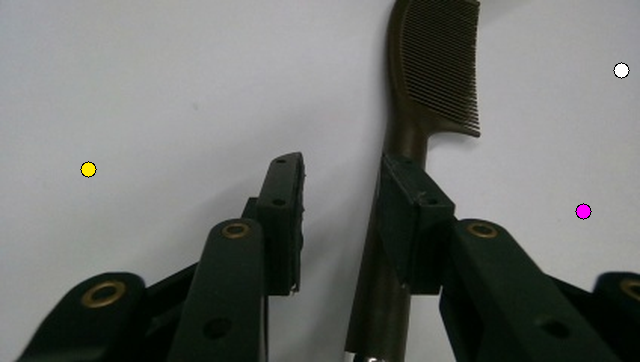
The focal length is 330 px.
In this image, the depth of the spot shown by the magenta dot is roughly 15.5 centimeters.
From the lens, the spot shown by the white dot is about 20.0 centimeters away.
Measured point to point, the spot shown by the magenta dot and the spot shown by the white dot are 11.1 centimeters apart.
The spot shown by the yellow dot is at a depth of 12.7 centimeters.
